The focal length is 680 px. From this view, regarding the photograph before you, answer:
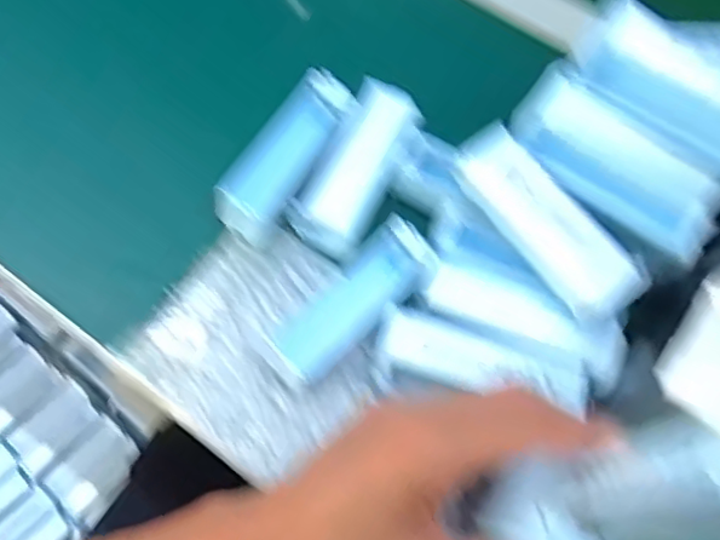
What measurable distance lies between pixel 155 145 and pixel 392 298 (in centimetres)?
42.9

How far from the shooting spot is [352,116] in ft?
1.339

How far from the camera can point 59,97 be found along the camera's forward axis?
620 mm

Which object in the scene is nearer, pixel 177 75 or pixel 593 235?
pixel 593 235

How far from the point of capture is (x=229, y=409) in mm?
351

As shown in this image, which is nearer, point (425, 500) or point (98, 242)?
point (425, 500)

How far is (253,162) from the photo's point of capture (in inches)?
15.12

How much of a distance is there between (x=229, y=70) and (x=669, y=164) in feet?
1.526

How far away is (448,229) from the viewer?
0.389 m

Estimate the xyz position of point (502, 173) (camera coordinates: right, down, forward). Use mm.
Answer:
(73, -50, 377)

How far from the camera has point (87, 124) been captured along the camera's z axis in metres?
0.646

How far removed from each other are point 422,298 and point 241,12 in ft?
1.486

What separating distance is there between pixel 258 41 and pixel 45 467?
52.0 centimetres

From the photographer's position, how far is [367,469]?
28.8cm

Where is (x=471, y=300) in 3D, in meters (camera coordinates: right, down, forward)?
(0.063, 0.018, 0.411)

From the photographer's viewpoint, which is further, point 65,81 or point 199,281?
point 65,81

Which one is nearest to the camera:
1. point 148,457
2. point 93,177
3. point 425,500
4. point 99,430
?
point 425,500

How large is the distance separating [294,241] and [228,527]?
0.542ft

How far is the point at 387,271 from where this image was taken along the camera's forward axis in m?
0.372

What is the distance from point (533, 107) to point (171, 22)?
1.338 ft

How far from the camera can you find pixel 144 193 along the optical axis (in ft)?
2.318

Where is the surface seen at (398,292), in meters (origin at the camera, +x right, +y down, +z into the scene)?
(0.019, 0.012, 0.366)

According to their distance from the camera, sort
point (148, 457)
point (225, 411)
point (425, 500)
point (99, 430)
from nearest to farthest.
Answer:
1. point (425, 500)
2. point (225, 411)
3. point (148, 457)
4. point (99, 430)
